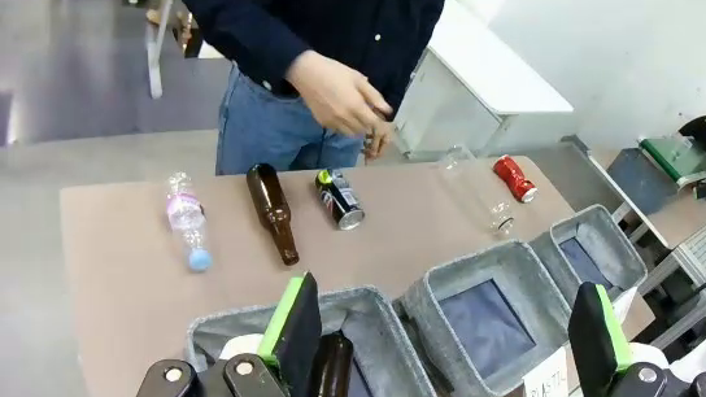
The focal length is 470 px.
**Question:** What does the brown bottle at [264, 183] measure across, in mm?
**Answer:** Maybe 47 mm.

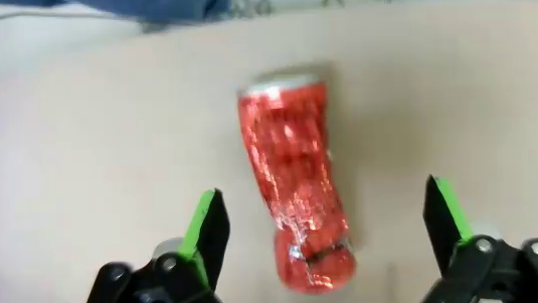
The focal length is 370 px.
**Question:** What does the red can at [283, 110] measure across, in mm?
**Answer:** Maybe 39 mm.

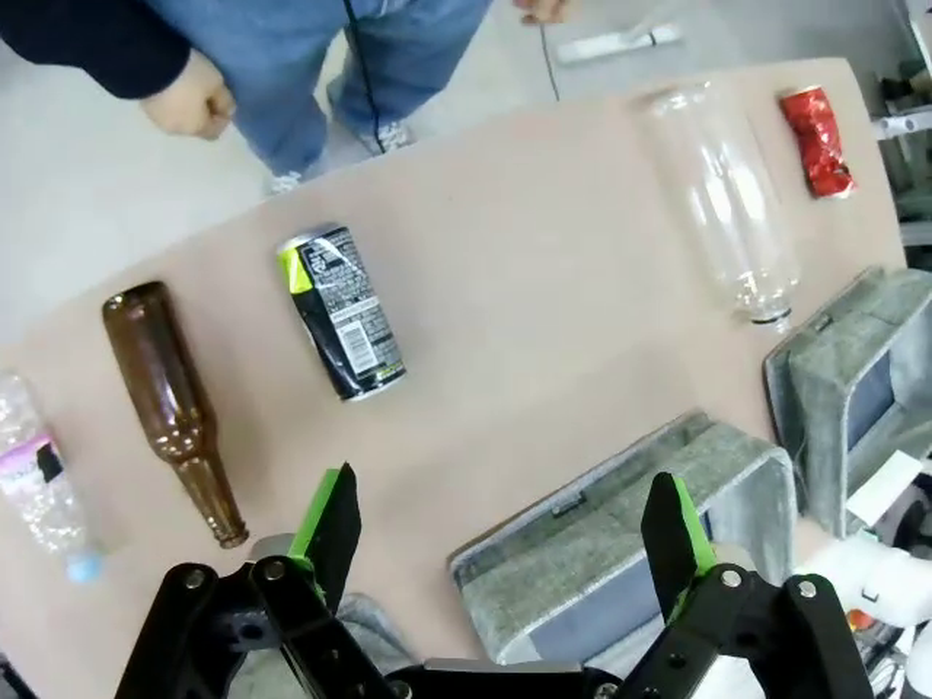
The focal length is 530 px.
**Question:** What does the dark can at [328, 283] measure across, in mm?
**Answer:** Maybe 51 mm.

